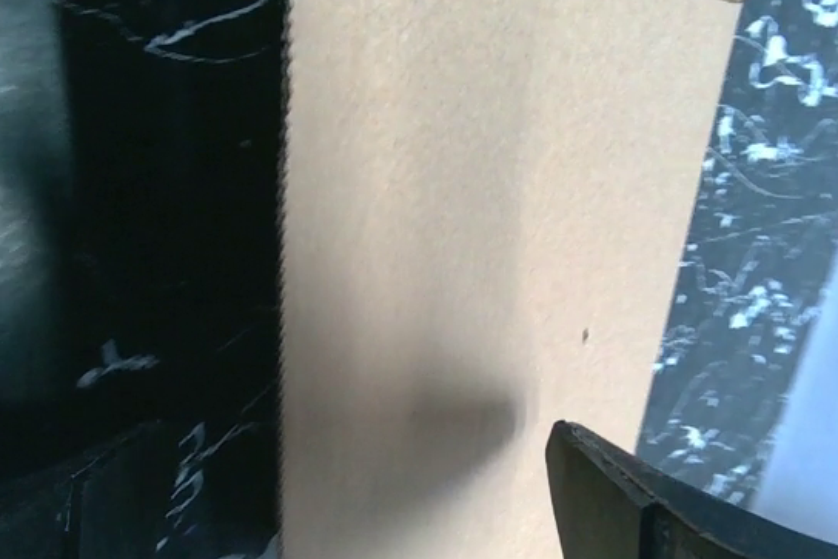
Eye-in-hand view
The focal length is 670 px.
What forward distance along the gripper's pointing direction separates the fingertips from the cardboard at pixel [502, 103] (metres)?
Around 0.024 m forward.
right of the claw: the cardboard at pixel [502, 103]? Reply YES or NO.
YES.
